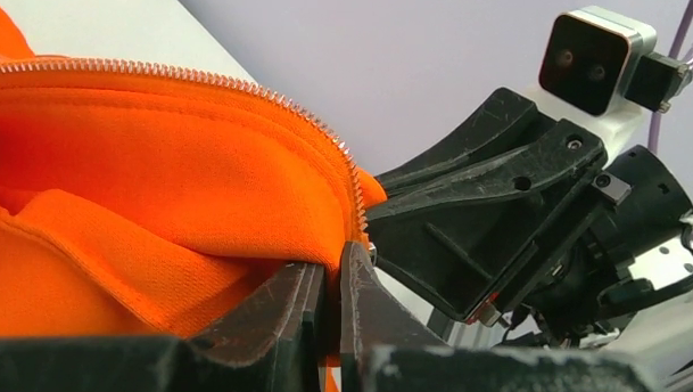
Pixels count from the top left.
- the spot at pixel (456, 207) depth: 199 mm
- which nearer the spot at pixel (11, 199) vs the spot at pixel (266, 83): the spot at pixel (11, 199)
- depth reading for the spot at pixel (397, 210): 182 mm
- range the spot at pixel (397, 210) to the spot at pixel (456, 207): 31 mm
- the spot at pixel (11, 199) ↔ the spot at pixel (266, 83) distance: 757 mm
